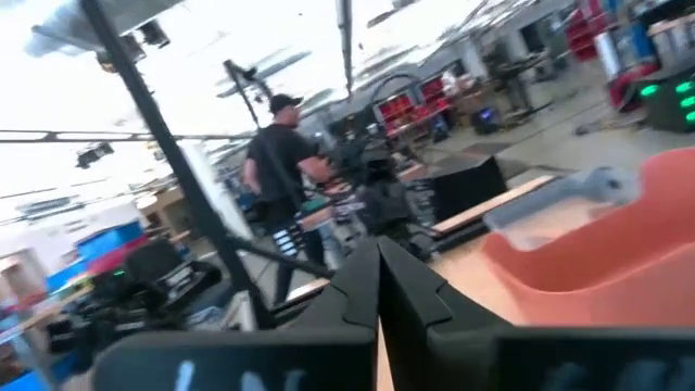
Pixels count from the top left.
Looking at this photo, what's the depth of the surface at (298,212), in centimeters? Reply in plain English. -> The depth of the surface at (298,212) is 223.5 centimeters.
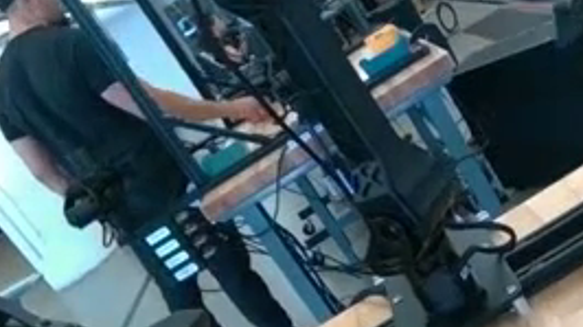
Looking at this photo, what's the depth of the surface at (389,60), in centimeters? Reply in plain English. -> The depth of the surface at (389,60) is 195.2 centimeters.
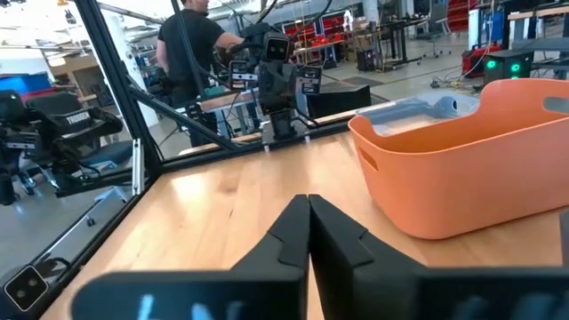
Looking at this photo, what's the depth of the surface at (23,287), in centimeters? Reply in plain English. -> The depth of the surface at (23,287) is 35.7 centimeters.
